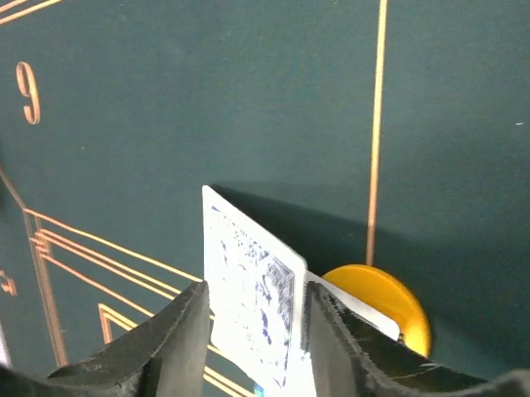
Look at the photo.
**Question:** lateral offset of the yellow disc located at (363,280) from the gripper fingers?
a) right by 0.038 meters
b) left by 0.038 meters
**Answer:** a

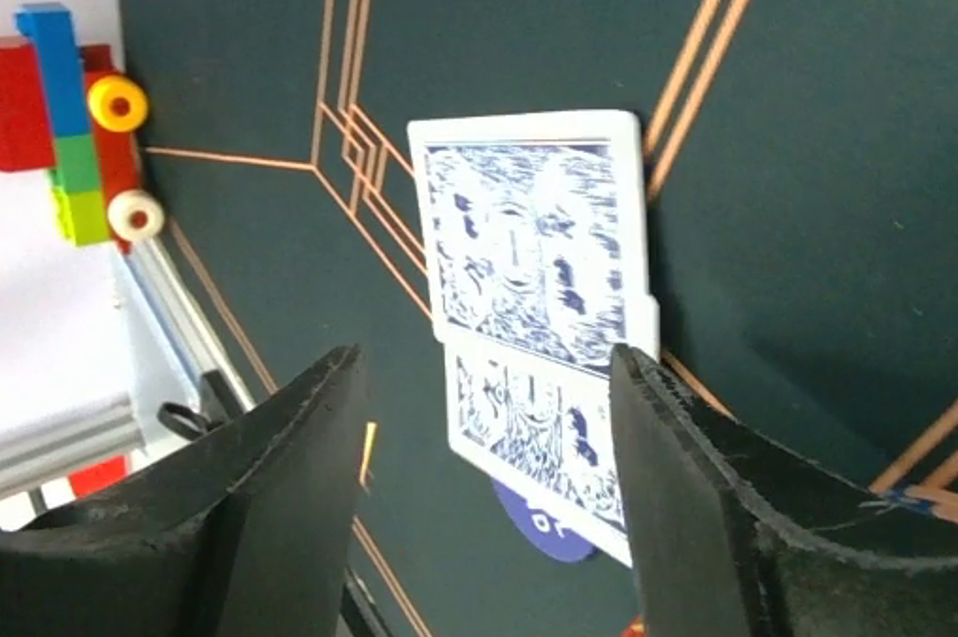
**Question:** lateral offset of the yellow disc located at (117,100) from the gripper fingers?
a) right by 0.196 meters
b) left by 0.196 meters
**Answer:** b

